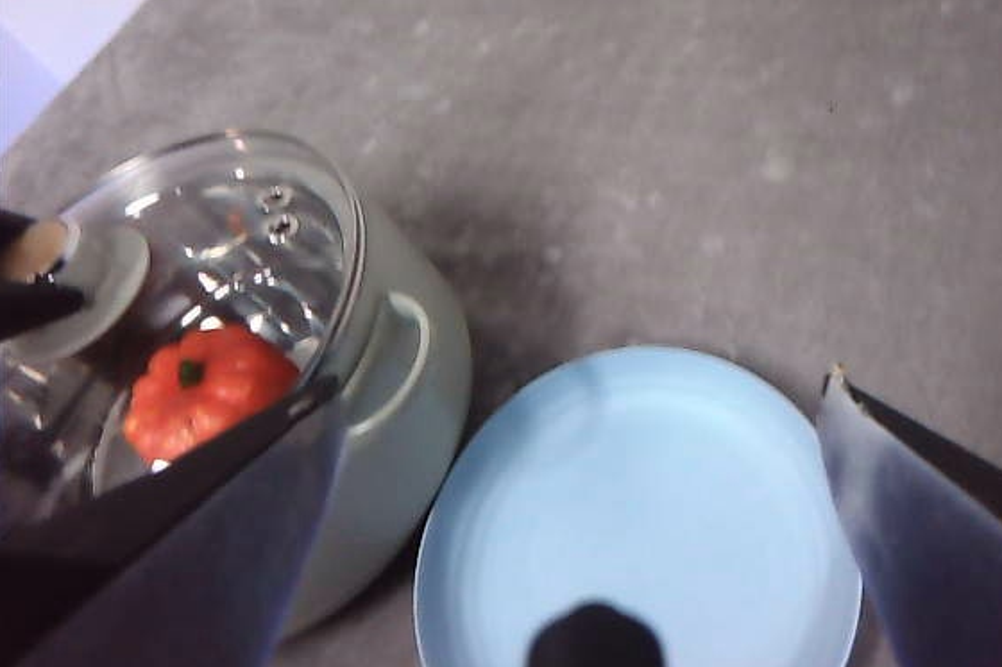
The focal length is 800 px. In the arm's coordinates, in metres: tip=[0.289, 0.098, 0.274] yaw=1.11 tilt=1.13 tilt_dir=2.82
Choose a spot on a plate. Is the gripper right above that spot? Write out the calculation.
Plate: at (641, 512)
Spot straight below the gripper: below the image
Gap right in the image ≈ -0.041 m
Gap up in the image ≈ 0.092 m
Image right, in the arm's axes = (cos(yaw), sin(yaw)) = (cos(1.11), sin(1.11)) = (0.445, 0.896)
Image up, in the arm's axes = (-sin(yaw), cos(yaw)) = (-0.896, 0.445)
Move = gap right × image right + gap up × image up = -0.041 × (0.445, 0.896) + 0.092 × (-0.896, 0.445) = (-0.101, 0.004) m
Goal = tip + move = (0.289, 0.098) + (-0.101, 0.004) = (0.188, 0.102) m
Distance to move = √((-0.101)² + 0.004²) = 0.101 m
Lined up (within 0.02 m)? 0.101 ≥ 0.02, so no
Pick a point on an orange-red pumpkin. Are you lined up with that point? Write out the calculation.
Orange-red pumpkin: at (203, 390)
Spot straight below the gripper: below the image
Gap right in the image ≈ -0.230 m
Gap up in the image ≈ 0.133 m
Image right, in the arm's axes = (cos(yaw), sin(yaw)) = (cos(1.11), sin(1.11)) = (0.445, 0.896)
Image up, in the arm's axes = (-sin(yaw), cos(yaw)) = (-0.896, 0.445)
Move = gap right × image right + gap up × image up = -0.230 × (0.445, 0.896) + 0.133 × (-0.896, 0.445) = (-0.222, -0.147) m
Goal = tip + move = (0.289, 0.098) + (-0.222, -0.147) = (0.067, -0.049) m
Distance to move = √((-0.222)² + (-0.147)²) = 0.266 m
Lined up (within 0.02 m)? 0.266 ≥ 0.02, so no
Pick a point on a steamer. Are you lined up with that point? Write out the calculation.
Steamer: at (399, 406)
Spot straight below the gripper: below the image
Gap right in the image ≈ -0.114 m
Gap up in the image ≈ 0.094 m
Image right, in the arm's axes = (cos(yaw), sin(yaw)) = (cos(1.11), sin(1.11)) = (0.445, 0.896)
Image up, in the arm's axes = (-sin(yaw), cos(yaw)) = (-0.896, 0.445)
Move = gap right × image right + gap up × image up = -0.114 × (0.445, 0.896) + 0.094 × (-0.896, 0.445) = (-0.135, -0.060) m
Goal = tip + move = (0.289, 0.098) + (-0.135, -0.060) = (0.154, 0.038) m
Distance to move = √((-0.135)² + (-0.060)²) = 0.148 m
Lined up (within 0.02 m)? 0.148 ≥ 0.02, so no
